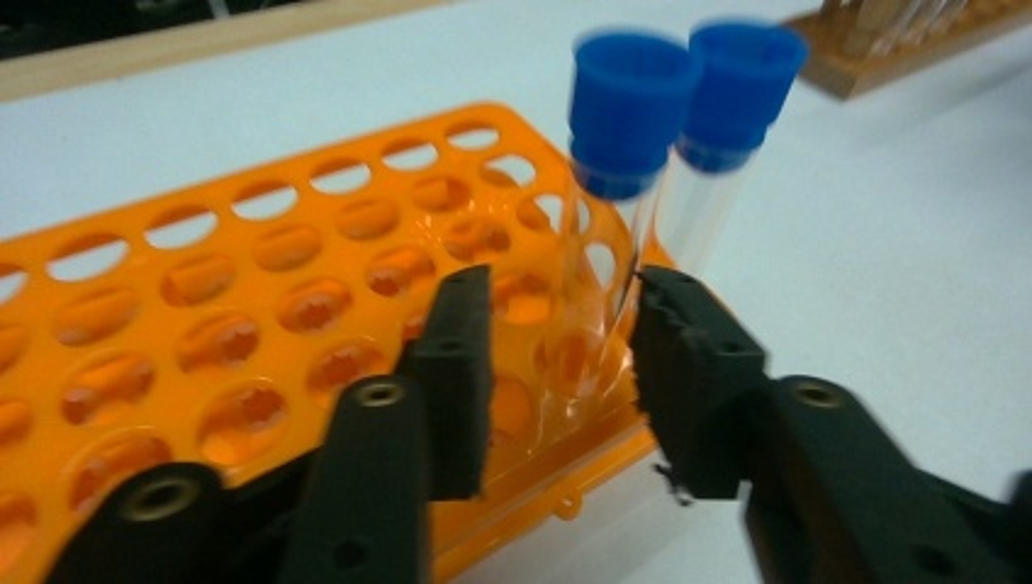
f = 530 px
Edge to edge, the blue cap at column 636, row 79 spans 1.4 cm.
